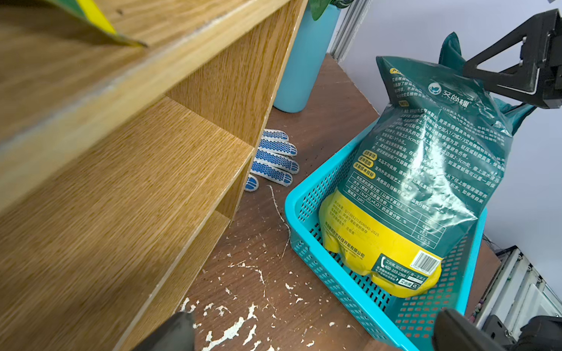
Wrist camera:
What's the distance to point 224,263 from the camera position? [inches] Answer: It's 14.2 inches away.
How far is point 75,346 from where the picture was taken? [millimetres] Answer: Roughly 147 millimetres.
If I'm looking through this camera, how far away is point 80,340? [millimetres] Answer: Point 80,340 sits about 149 millimetres away.
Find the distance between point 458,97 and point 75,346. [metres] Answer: About 0.396 metres apart.
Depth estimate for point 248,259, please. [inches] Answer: The camera is 14.7 inches from point 248,259.
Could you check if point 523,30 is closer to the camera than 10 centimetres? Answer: No.
